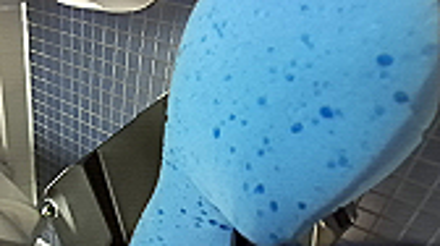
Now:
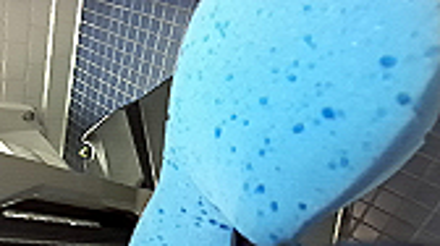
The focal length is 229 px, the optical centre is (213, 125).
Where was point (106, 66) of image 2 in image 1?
[65, 98]
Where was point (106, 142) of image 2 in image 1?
[68, 201]
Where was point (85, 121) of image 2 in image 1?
[53, 155]
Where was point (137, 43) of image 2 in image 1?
[93, 72]
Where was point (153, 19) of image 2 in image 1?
[106, 46]
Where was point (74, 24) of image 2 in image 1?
[23, 54]
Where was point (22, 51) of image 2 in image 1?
out of view
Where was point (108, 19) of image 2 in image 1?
[58, 47]
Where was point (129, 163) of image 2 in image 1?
[96, 223]
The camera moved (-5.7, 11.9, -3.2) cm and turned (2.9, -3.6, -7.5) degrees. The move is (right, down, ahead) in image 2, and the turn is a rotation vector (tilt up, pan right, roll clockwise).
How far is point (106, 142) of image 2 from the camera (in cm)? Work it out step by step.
Match in image 1: (68, 201)
Lens distortion: small
With the camera's turn undone = (68, 201) rotated by (-2.9, 3.6, 7.5) degrees = (76, 193)
Disparity in y = 193 - 142 = 51 px
Pixels from centre = 193 - 125 = 68 px
Depth = (focal length * move down - pixels from centre * move ahead) / disparity = (229 * 11.9 - 68 * (-3.2)) / 51 = (2725.1 - (-217.6)) / 51 = 2942.7 / 51 = 57.7 cm
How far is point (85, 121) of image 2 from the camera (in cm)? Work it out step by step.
Match in image 1: (53, 155)
Lens distortion: small
With the camera's turn undone = (53, 155) rotated by (-2.9, 3.6, 7.5) degrees = (70, 146)
Disparity in y = 146 - 121 = 25 px
Pixels from centre = 146 - 125 = 21 px
Depth = (focal length * move down - pixels from centre * move ahead) / disparity = (229 * 11.9 - 21 * (-3.2)) / 25 = (2725.1 - (-67.2)) / 25 = 2792.3 / 25 = 111.7 cm
